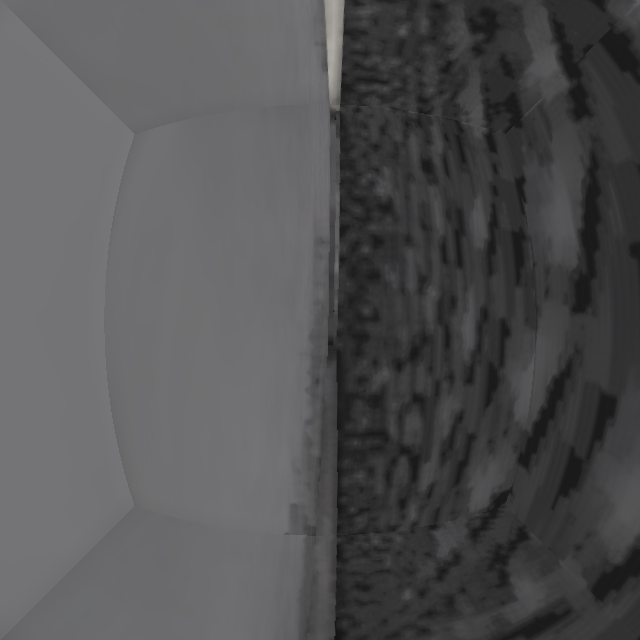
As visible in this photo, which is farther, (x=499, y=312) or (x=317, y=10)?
(x=317, y=10)

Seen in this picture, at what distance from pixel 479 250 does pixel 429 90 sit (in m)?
0.111

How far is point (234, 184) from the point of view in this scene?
4.18 inches

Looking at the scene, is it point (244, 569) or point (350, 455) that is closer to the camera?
point (244, 569)

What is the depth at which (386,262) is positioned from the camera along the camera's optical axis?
0.922 feet

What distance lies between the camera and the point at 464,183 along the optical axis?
97mm

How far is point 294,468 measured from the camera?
32.2 centimetres

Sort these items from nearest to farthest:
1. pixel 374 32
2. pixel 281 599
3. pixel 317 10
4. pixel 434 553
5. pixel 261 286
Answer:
1. pixel 434 553
2. pixel 261 286
3. pixel 281 599
4. pixel 374 32
5. pixel 317 10

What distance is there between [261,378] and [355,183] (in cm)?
64.5

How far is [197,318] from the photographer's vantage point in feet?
0.272

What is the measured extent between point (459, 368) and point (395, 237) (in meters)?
0.160

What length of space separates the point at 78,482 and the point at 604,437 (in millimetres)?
100

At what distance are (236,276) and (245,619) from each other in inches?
7.74

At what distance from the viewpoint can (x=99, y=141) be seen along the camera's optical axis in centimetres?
3.2

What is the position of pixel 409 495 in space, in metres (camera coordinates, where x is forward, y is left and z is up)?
(0.154, -0.061, -0.120)

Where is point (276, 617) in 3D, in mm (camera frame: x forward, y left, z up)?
(153, 43, -294)

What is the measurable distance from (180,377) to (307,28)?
54.3 cm

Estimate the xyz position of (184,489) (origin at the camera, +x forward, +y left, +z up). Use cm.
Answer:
(6.6, 4.2, -5.2)

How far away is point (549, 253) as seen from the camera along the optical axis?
5.2 cm

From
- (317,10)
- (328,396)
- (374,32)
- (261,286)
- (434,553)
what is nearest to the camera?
(434,553)

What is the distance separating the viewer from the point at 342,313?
151.4cm

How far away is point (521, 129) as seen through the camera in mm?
52

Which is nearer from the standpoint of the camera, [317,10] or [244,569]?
[244,569]
